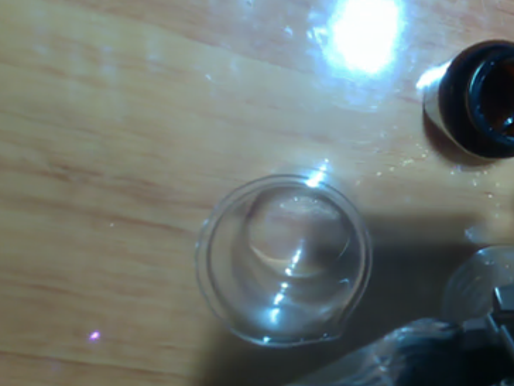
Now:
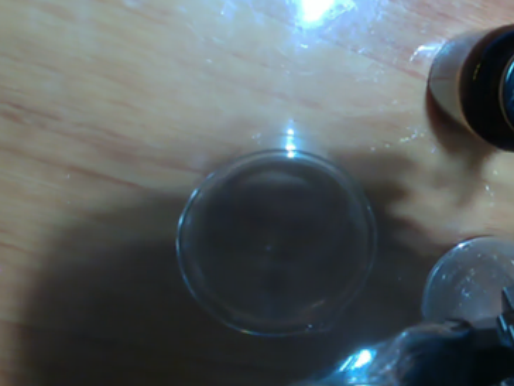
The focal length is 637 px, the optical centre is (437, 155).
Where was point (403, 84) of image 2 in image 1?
[401, 110]
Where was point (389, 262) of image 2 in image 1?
[405, 278]
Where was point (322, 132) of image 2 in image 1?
[329, 162]
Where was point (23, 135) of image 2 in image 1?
[71, 191]
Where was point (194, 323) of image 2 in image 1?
[232, 349]
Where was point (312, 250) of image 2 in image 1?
[333, 273]
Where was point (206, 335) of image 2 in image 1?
[245, 360]
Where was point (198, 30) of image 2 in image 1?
[212, 84]
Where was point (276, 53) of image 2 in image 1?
[282, 95]
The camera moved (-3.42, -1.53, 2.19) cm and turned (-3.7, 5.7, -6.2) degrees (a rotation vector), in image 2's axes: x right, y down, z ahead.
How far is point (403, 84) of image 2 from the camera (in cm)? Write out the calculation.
In image 1: (401, 110)
Lens distortion: small
Corrected for the turn = (401, 110) rotated by (3.7, -5.7, 6.2) degrees = (344, 61)
Shift in x = 344 − 403 = -59 px
Pixels from centre = 344 − 437 = -93 px
Depth = (focal length × move right − pixels from centre × move ahead) ÷ shift = (637 × (-3.42) − (-93) × 2.19) ÷ (-59) = (-2178.54 − (-203.67)) ÷ (-59) = -1974.87 ÷ (-59) = 33.5 cm
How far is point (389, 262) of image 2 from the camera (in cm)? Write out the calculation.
In image 1: (405, 278)
Lens distortion: small
Corrected for the turn = (405, 278) rotated by (3.7, -5.7, 6.2) degrees = (331, 229)
Shift in x = 331 − 389 = -58 px
Pixels from centre = 331 − 437 = -106 px
Depth = (focal length × move right − pixels from centre × move ahead) ÷ shift = (637 × (-3.42) − (-106) × 2.19) ÷ (-58) = (-2178.54 − (-232.14)) ÷ (-58) = -1946.4 ÷ (-58) = 33.6 cm
